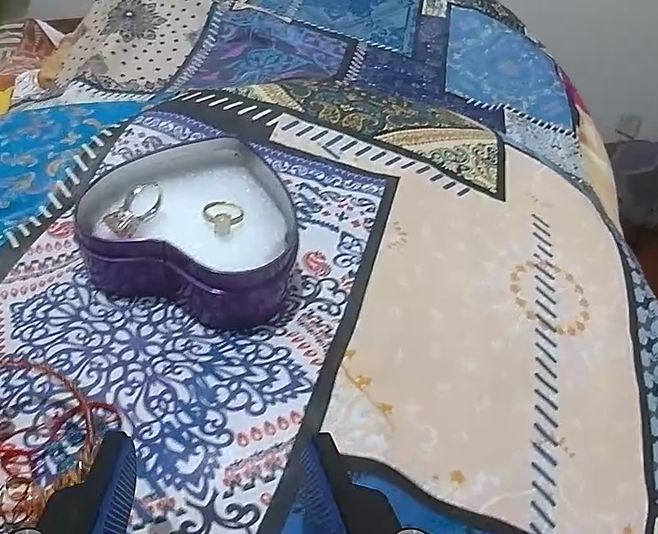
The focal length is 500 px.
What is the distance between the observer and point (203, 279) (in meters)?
0.192

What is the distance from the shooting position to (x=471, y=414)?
0.200 meters

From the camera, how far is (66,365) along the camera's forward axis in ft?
0.573

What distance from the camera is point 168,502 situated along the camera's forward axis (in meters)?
0.141

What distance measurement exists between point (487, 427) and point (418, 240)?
4.52 inches

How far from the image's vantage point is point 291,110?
1.080 ft

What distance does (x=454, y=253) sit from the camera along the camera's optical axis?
276 millimetres

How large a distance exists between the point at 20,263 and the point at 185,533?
168 millimetres

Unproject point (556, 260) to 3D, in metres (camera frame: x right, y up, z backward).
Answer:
(0.144, 0.008, -0.290)

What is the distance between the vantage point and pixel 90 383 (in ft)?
0.561

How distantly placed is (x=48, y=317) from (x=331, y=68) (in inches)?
20.14

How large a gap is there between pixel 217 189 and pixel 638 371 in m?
0.250

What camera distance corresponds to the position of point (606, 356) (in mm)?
245

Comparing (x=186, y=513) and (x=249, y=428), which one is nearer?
(x=186, y=513)

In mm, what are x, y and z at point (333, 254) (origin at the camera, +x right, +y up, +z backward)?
(3, 6, -258)

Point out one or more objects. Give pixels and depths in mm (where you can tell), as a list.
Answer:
- patchwork bedspread (470, 293): 256 mm
- purple heart-shaped tin (194, 289): 196 mm
- gold ring (223, 216)
- silver ring (140, 206)

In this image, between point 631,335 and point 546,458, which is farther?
point 631,335

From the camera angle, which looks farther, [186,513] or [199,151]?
[199,151]
